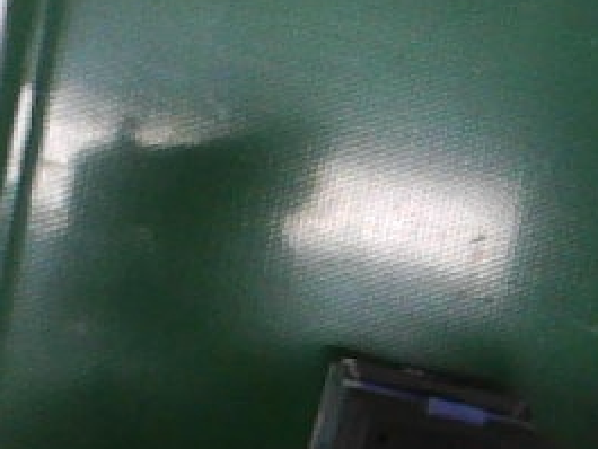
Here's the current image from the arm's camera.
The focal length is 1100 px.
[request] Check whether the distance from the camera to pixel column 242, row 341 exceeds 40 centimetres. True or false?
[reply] False.
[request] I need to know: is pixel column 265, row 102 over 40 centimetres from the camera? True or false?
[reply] False.
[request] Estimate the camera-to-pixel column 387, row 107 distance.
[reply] Around 17.7 centimetres.
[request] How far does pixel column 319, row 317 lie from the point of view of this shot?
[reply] Around 17.7 centimetres.
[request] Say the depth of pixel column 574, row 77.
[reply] Around 17.8 centimetres.
